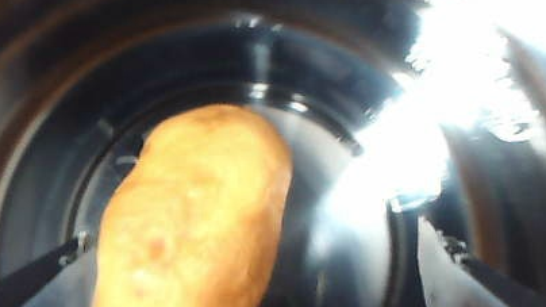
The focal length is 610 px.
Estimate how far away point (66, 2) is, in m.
0.204
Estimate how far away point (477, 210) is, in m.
0.219
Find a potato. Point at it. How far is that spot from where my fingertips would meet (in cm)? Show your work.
Where the fingertips would meet: at (261, 249), depth ≈ 13.4 cm
Potato: at (189, 234), depth ≈ 18.2 cm
Ahead = object depth − fingertip depth = 18.2 − 13.4 = 4.8 cm
Right of the fingertips ≈ -2.2 cm
Down from the fingertips ≈ 0.5 cm
Total distance = √(ahead² + right² + down²) = √(4.8² + (-2.2)² + 0.5²) = 5.3 cm
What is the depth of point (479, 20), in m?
0.185
